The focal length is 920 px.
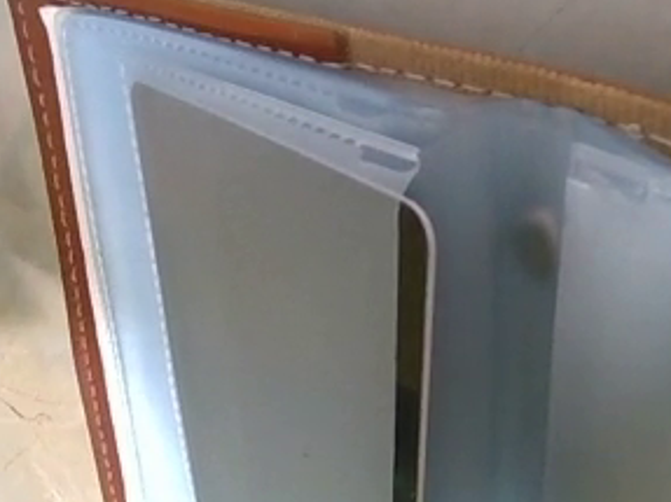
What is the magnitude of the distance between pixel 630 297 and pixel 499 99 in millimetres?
22

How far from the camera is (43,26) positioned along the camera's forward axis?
124mm

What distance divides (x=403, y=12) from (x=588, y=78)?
0.070 ft

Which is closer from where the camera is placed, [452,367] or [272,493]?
[452,367]

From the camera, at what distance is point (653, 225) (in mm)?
78

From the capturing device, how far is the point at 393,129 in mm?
90

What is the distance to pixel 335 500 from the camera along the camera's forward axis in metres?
0.108

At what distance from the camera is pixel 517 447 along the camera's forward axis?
0.095 metres

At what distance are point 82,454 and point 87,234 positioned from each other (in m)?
0.052

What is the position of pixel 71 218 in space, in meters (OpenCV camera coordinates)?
(-0.038, -0.004, 0.135)

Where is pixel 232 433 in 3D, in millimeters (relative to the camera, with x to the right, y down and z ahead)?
(-14, 24, 121)

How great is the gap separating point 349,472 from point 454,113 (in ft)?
0.140

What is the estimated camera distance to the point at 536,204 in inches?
3.36

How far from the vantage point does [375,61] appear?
9.4 centimetres

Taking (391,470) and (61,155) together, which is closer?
(391,470)

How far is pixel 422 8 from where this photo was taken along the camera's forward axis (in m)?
0.093

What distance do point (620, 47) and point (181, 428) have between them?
0.268 feet

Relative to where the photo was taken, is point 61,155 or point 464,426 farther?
point 61,155

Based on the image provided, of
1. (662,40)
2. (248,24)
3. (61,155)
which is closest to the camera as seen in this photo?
(662,40)

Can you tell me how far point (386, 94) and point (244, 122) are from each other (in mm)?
16

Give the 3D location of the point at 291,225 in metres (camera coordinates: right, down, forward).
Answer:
(-0.005, -0.003, 0.099)

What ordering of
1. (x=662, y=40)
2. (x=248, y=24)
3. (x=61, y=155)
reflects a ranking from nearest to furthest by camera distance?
(x=662, y=40) → (x=248, y=24) → (x=61, y=155)

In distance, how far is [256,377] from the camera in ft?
0.371
